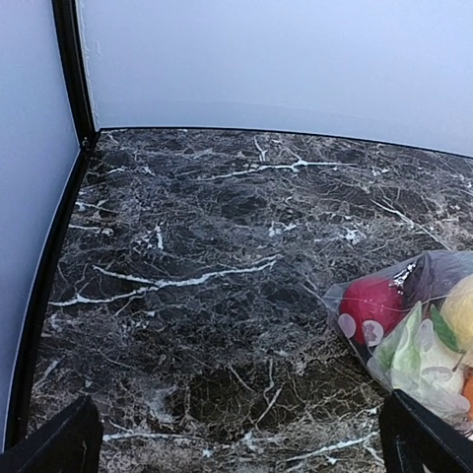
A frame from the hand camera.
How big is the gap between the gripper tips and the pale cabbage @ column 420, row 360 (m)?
0.210 m

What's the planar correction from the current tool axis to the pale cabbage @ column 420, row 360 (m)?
0.148 m right, then 0.099 m down

